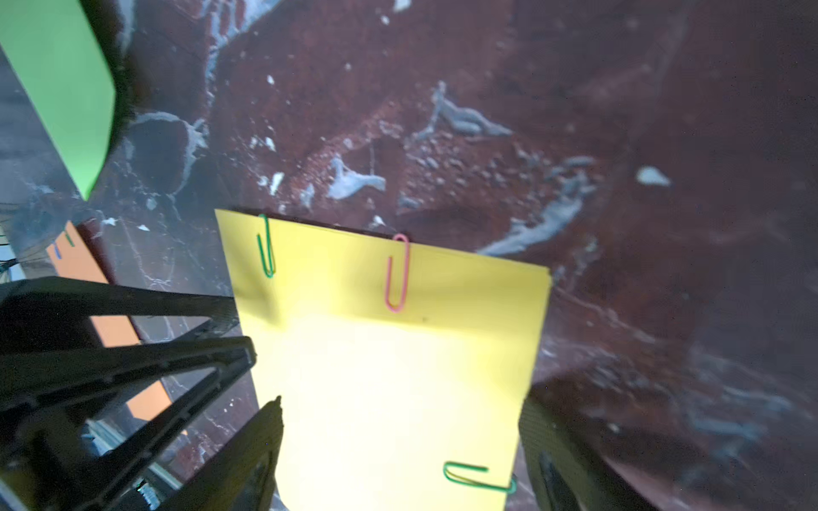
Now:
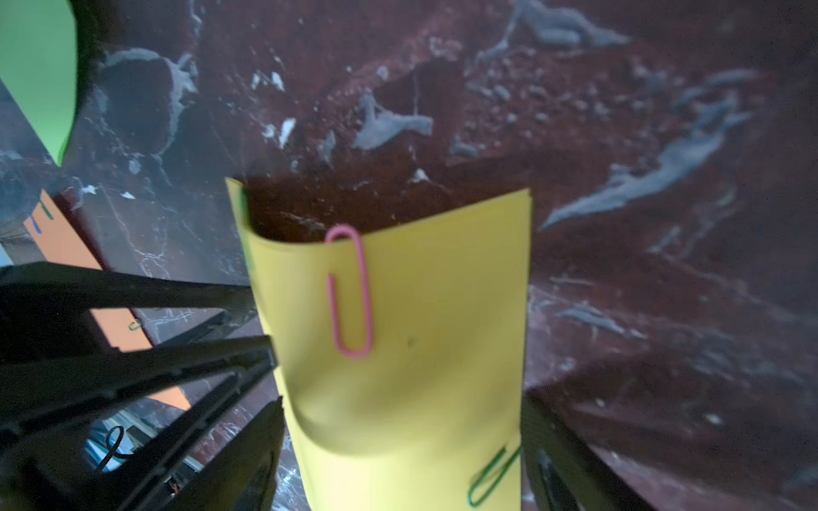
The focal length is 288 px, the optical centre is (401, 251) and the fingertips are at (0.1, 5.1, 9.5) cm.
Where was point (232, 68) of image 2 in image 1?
[235, 132]
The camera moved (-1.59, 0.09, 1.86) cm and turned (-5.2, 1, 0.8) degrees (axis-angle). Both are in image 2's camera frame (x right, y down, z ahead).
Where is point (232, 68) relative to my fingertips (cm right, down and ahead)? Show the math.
Match in image 1: (235, 132)
Lens distortion: small
Without the rotation = (235, 132) rotated by (5.2, -1, -0.8) degrees = (219, 101)
Disparity in y = 101 - 68 = 33 px
Pixels from centre = 101 - 251 = -150 px
Depth = (focal length * move down - pixels from centre * move ahead) / disparity = (288 * 0.09 - (-150) * 1.86) / 33 = (25.92 - (-279)) / 33 = 304.92 / 33 = 9.2 cm
Right of the camera ≈ -5.5 cm
Down from the camera ≈ -5.5 cm
Offset = (right, down, depth) - fingertips = (-5.5, -5.5, 9.2) - (0.1, 5.1, 9.5) = (-5.6, -10.6, -0.3) cm
Would the fingertips close on that exact spot? no
